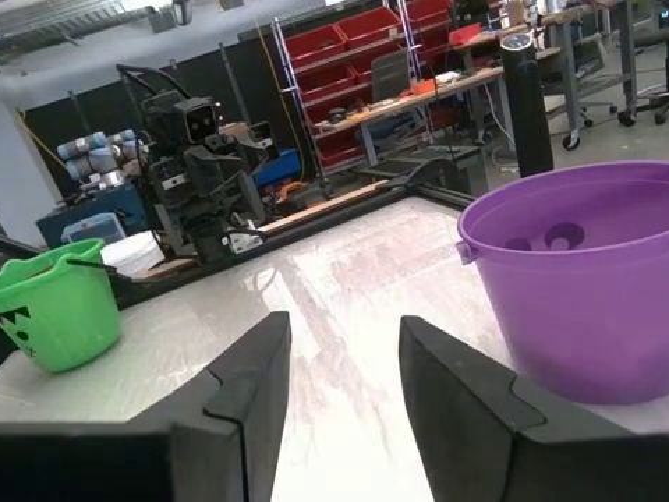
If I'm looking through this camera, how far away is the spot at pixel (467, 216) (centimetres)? 34.0
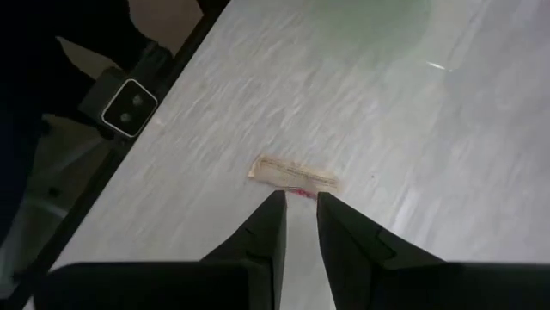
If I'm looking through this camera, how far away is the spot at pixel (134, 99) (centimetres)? 23.8
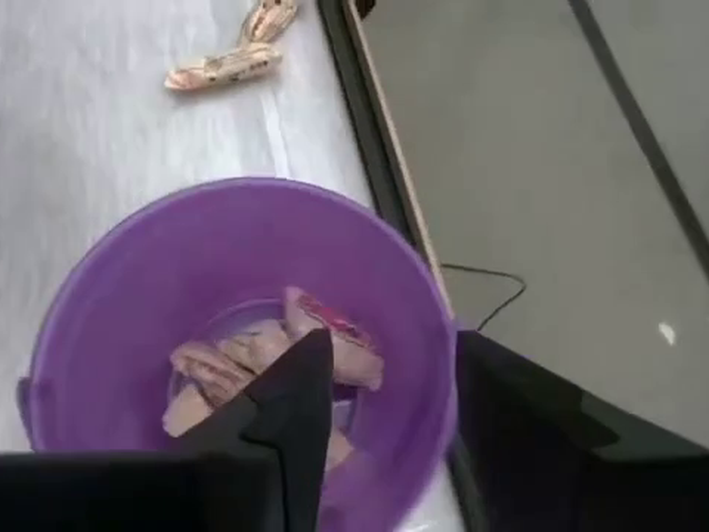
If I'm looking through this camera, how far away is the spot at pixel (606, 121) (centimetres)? 150.9
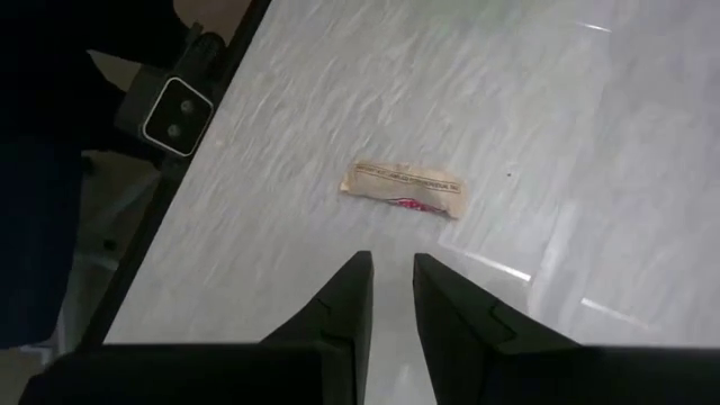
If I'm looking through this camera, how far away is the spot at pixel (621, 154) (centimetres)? 20.7
